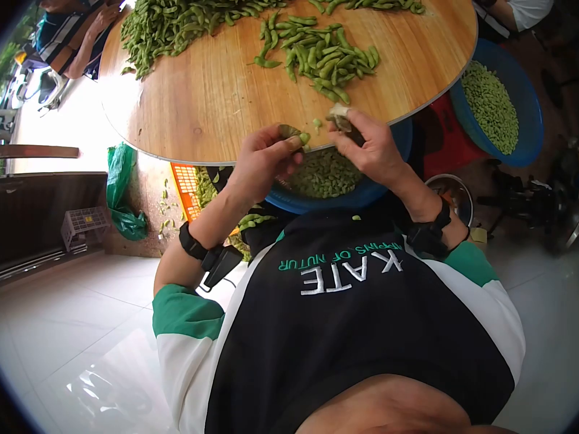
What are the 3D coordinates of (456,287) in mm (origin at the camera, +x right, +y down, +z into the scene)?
(181, 79, 184)

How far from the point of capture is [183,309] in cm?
24.4

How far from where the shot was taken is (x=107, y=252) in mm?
1544

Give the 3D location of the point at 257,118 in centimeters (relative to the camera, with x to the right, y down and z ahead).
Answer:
(-5.7, -16.6, 34.8)

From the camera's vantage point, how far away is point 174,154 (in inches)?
14.91

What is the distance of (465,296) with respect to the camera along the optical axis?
0.166 meters

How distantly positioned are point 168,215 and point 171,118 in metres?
1.116

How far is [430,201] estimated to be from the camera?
28.3 cm

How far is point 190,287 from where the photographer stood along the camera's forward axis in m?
0.302

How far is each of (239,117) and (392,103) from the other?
262mm

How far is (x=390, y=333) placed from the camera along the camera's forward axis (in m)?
0.154

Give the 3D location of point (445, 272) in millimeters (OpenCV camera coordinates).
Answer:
(187, 69, 214)

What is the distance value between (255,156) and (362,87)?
223 mm

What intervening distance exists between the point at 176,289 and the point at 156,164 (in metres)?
1.299

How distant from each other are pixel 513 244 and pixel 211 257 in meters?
1.512

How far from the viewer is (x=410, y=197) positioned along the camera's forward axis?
0.927 feet

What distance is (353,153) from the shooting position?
268mm

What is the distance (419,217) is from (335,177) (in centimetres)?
28.2
